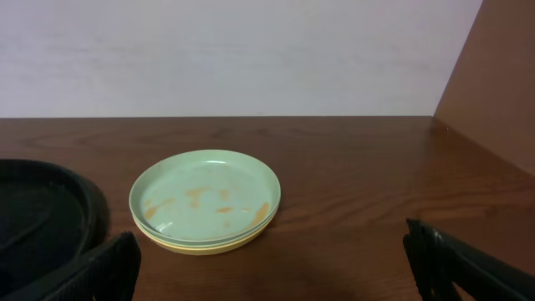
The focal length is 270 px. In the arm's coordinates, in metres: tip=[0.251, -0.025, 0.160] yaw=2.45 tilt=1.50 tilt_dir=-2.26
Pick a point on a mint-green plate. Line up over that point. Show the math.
Mint-green plate: at (205, 195)
Spot straight below the gripper: below the picture
Offset right in the picture ≈ -0.071 m
Offset up in the picture ≈ 0.216 m
Picture right, in the arm's axes = (cos(yaw), sin(yaw)) = (cos(2.45), sin(2.45)) = (-0.770, 0.638)
Picture up, in the arm's axes = (-sin(yaw), cos(yaw)) = (-0.638, -0.770)
Move = offset right · picture right + offset up · picture up = -0.071 · (-0.770, 0.638) + 0.216 · (-0.638, -0.770) = (-0.083, -0.212) m
New position = tip + move = (0.251, -0.025) + (-0.083, -0.212) = (0.168, -0.237) m
Length of the move = √((-0.083)² + (-0.212)²) = 0.228 m
Lined up already (within 0.02 m)? 0.228 ≥ 0.02, so no
